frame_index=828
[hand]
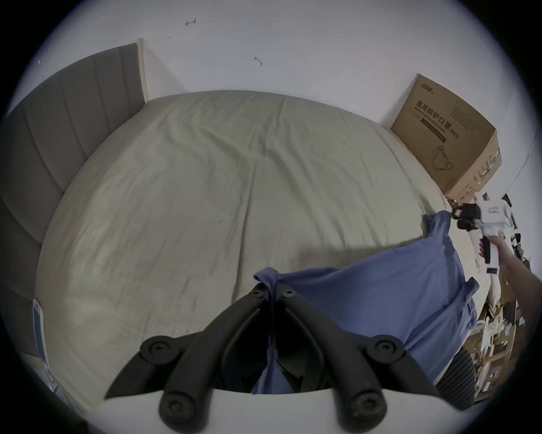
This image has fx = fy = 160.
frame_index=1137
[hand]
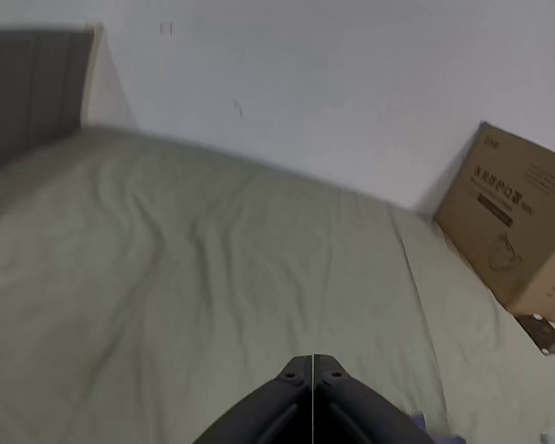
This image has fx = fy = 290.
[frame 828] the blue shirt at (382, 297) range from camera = 192 mm
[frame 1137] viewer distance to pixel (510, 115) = 941 mm
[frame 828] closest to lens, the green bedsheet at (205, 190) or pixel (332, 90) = The green bedsheet at (205, 190)
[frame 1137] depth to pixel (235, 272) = 480 mm
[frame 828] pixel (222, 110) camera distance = 441 mm
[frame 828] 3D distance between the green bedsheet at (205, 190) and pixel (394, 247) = 352 mm
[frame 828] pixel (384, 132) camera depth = 682 mm
